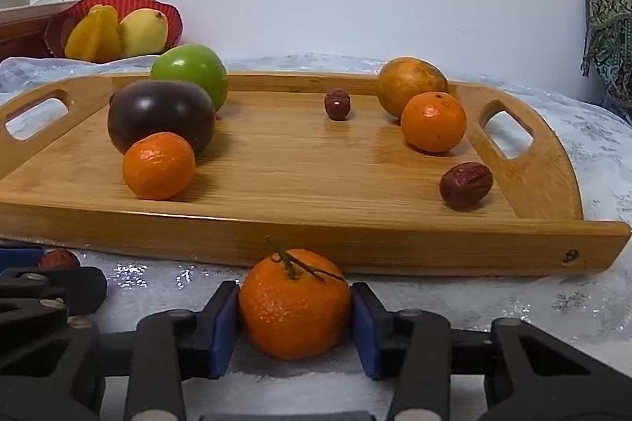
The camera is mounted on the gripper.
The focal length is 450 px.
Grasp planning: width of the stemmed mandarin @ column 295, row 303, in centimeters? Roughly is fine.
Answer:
Around 3 centimeters across.
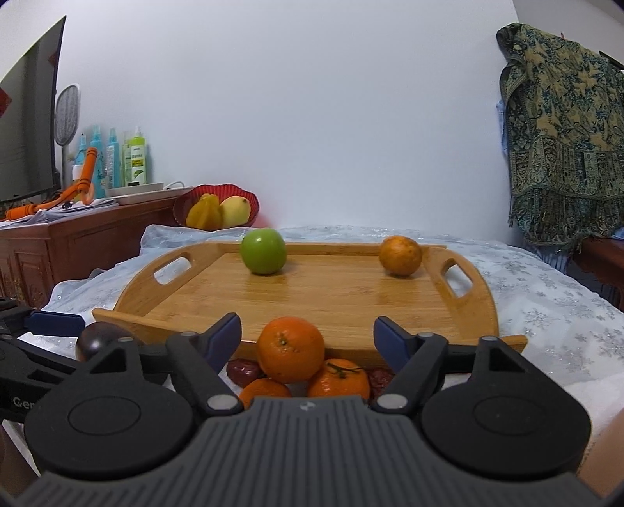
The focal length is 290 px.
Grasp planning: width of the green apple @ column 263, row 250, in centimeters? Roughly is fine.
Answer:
Around 6 centimeters across.
